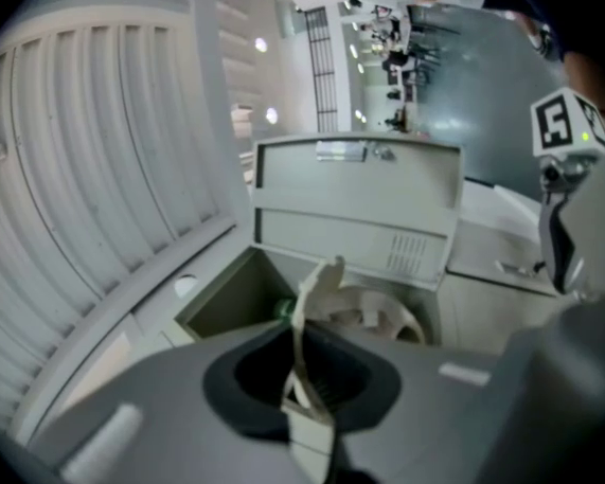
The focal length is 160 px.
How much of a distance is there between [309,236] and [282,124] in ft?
22.73

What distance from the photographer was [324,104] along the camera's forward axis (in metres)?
4.87

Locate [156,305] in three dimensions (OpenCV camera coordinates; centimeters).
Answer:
(-93.3, 41.3, 75.6)

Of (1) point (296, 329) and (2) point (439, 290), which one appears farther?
(2) point (439, 290)

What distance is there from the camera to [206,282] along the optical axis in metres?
0.30

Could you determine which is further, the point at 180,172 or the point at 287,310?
the point at 180,172

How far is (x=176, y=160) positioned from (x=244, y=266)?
1253mm

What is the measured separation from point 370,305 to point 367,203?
16.7 cm

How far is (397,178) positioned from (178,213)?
4.850ft

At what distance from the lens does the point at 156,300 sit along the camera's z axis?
2.583ft

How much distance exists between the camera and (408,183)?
237 millimetres

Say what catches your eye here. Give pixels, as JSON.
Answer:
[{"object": "brim", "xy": [320, 285]}]

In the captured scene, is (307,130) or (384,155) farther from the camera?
(307,130)

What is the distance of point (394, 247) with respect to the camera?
27.3cm

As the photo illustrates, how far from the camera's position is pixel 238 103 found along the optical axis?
349.3 cm

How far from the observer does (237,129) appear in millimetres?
3814

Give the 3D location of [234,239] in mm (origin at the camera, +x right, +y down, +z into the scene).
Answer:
(-575, -18, 1285)

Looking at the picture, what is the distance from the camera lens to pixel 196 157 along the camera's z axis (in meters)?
1.12
